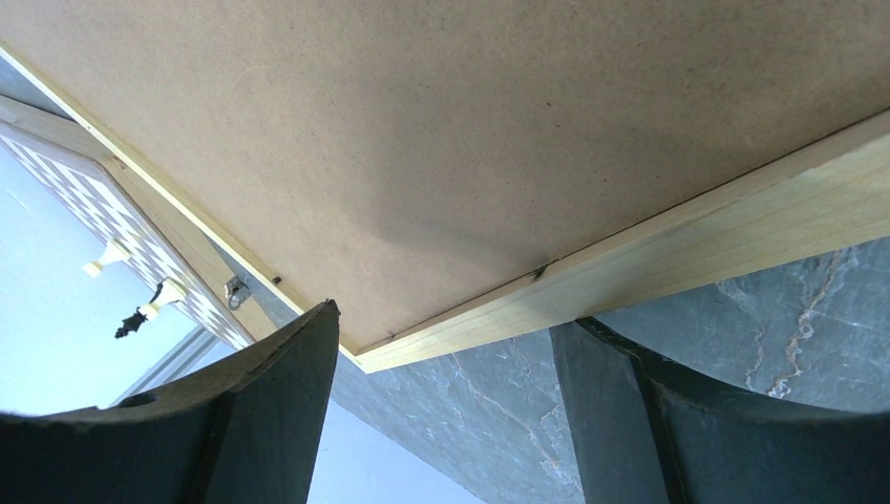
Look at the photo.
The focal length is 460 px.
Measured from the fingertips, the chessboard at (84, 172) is 31cm away.
